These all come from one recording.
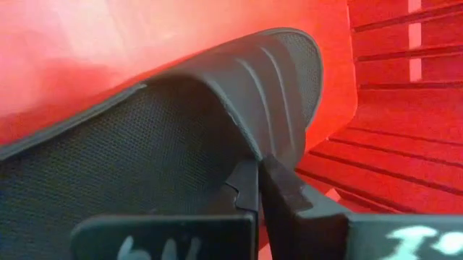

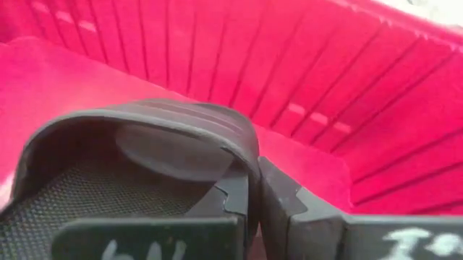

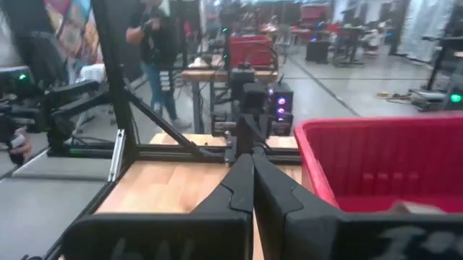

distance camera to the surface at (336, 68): 523.5 cm.
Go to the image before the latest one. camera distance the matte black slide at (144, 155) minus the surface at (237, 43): -11.3 cm.
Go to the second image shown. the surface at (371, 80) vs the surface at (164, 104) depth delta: 12.0 cm.
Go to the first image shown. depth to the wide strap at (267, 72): 13.5 cm.
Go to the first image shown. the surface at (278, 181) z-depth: 7.5 cm.
